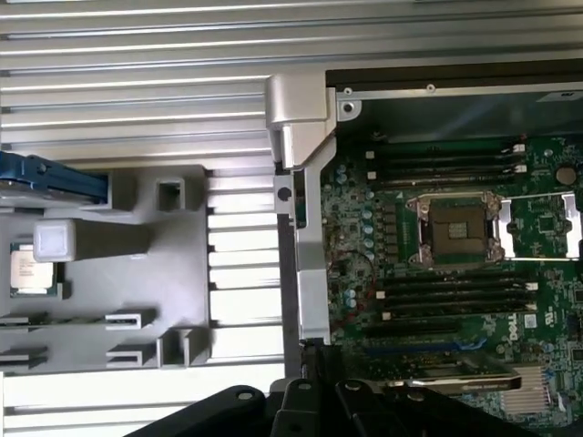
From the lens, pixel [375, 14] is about 39.1cm away.
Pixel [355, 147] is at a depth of 35.5cm.
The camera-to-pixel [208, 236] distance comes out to 37.8cm.
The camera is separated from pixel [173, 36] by 38.7cm.
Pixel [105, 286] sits 36.8cm from the camera.
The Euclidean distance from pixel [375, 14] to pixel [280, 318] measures 34.6cm.
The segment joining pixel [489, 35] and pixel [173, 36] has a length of 34.7cm.
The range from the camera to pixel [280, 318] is 37.4cm.
